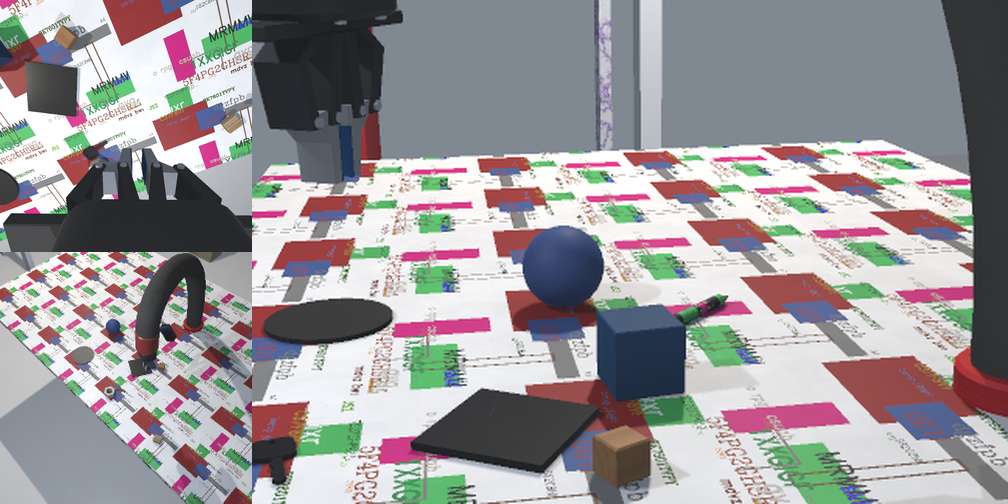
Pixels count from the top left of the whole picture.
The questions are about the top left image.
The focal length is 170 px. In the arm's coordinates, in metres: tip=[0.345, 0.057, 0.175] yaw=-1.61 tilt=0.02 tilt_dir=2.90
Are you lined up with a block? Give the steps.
Block: pixel (231, 123)
Going straight down, the gripper lands at: (130, 104)
Gap right in the image ≈ 0.182 m
Gap up in the image ≈ -0.028 m
Image right, in the arm's axes = (cos(yaw), sin(yaw)) = (cos(-1.61), sin(-1.61)) = (-0.039, -0.999)
Image up, in the arm's axes = (-sin(yaw), cos(yaw)) = (0.999, -0.039)
Move = gap right · image right + gap up · image up = 0.182 · (-0.039, -0.999) + (-0.028) · (0.999, -0.039) = (-0.035, -0.181) m
New position = tip + move = (0.345, 0.057) + (-0.035, -0.181) = (0.310, -0.124) m
Length of the move = √((-0.035)² + (-0.181)²) = 0.184 m
Lined up (within 0.02 m)? 0.184 ≥ 0.02, so no
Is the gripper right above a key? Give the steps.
Key: pixel (93, 151)
Going straight down, the gripper lands at: (130, 104)
Gap right in the image ≈ -0.071 m
Gap up in the image ≈ -0.094 m
Image right, in the arm's axes = (cos(yaw), sin(yaw)) = (cos(-1.61), sin(-1.61)) = (-0.039, -0.999)
Image up, in the arm's axes = (-sin(yaw), cos(yaw)) = (0.999, -0.039)
Move = gap right · image right + gap up · image up = -0.071 · (-0.039, -0.999) + (-0.094) · (0.999, -0.039) = (-0.091, 0.075) m
New position = tip + move = (0.345, 0.057) + (-0.091, 0.075) = (0.254, 0.132) m
Length of the move = √((-0.091)² + 0.075²) = 0.118 m
Lined up (within 0.02 m)? 0.118 ≥ 0.02, so no
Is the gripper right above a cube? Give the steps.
Cube: pixel (66, 38)
Going straight down, the gripper lands at: (130, 104)
Gap right in the image ≈ -0.098 m
Gap up in the image ≈ 0.103 m
Image right, in the arm's axes = (cos(yaw), sin(yaw)) = (cos(-1.61), sin(-1.61)) = (-0.039, -0.999)
Image up, in the arm's axes = (-sin(yaw), cos(yaw)) = (0.999, -0.039)
Move = gap right · image right + gap up · image up = -0.098 · (-0.039, -0.999) + 0.103 · (0.999, -0.039) = (0.107, 0.094) m
New position = tip + move = (0.345, 0.057) + (0.107, 0.094) = (0.452, 0.151) m
Length of the move = √(0.107² + 0.094²) = 0.142 m
Lined up (within 0.02 m)? 0.142 ≥ 0.02, so no
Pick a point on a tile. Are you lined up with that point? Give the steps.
Tile: pixel (51, 88)
Going straight down, the gripper lands at: (130, 104)
Gap right in the image ≈ -0.137 m
Gap up in the image ≈ 0.027 m
Image right, in the arm's axes = (cos(yaw), sin(yaw)) = (cos(-1.61), sin(-1.61)) = (-0.039, -0.999)
Image up, in the arm's axes = (-sin(yaw), cos(yaw)) = (0.999, -0.039)
Move = gap right · image right + gap up · image up = -0.137 · (-0.039, -0.999) + 0.027 · (0.999, -0.039) = (0.032, 0.136) m
New position = tip + move = (0.345, 0.057) + (0.032, 0.136) = (0.377, 0.193) m
Length of the move = √(0.032² + 0.136²) = 0.140 m
Lined up (within 0.02 m)? 0.140 ≥ 0.02, so no
